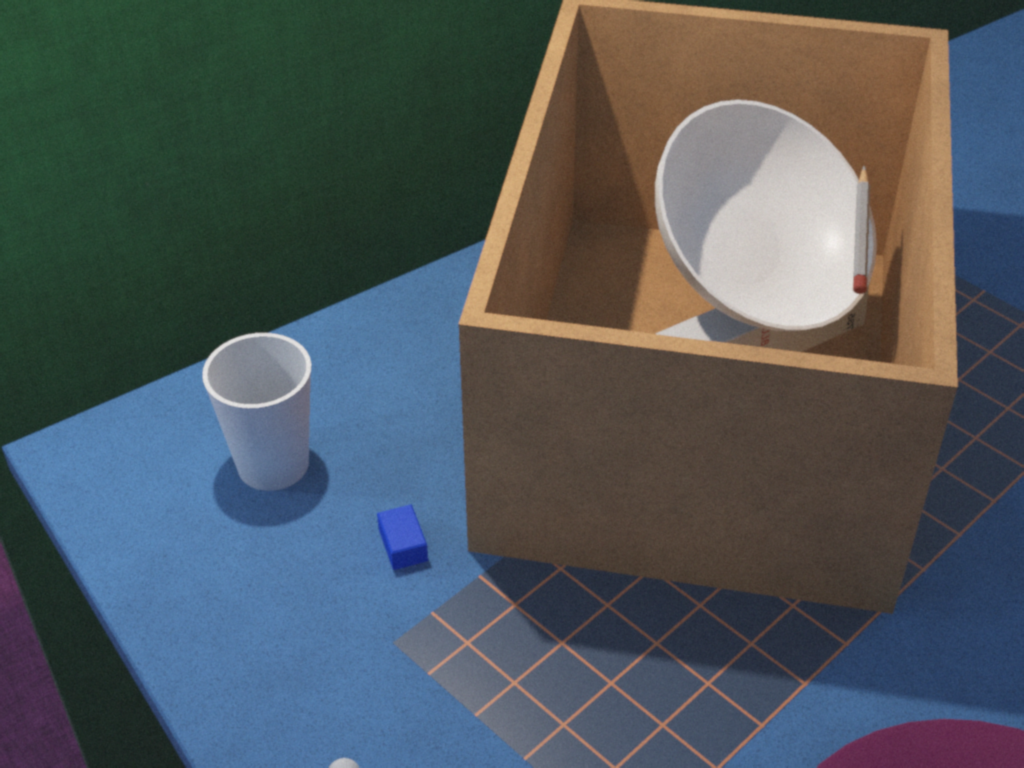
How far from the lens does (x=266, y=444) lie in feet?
3.529

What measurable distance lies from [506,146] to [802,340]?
450 mm

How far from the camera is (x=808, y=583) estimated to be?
103.0 cm

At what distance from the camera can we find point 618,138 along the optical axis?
1274 mm

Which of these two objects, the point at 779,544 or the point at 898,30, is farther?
the point at 898,30

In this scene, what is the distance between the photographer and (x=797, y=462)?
0.951 metres

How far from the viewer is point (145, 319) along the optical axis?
133.8 centimetres

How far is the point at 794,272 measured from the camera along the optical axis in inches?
44.71

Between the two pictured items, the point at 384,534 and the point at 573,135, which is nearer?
the point at 384,534

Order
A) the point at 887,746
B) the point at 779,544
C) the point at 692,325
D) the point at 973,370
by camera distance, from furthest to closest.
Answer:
the point at 973,370
the point at 692,325
the point at 779,544
the point at 887,746

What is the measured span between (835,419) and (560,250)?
1.377 feet

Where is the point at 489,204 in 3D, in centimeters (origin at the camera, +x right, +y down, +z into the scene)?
(-2.3, -18.0, 150.6)

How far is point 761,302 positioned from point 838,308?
56 millimetres

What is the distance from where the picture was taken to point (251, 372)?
1.111m

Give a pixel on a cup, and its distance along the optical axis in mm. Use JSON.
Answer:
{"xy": [269, 427], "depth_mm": 1061}

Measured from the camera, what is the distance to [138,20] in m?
1.157

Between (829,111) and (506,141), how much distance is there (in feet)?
1.192

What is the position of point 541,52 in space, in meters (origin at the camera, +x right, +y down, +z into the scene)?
(0.028, -0.314, 1.423)

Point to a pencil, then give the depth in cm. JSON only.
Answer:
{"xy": [861, 234], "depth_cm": 109.7}
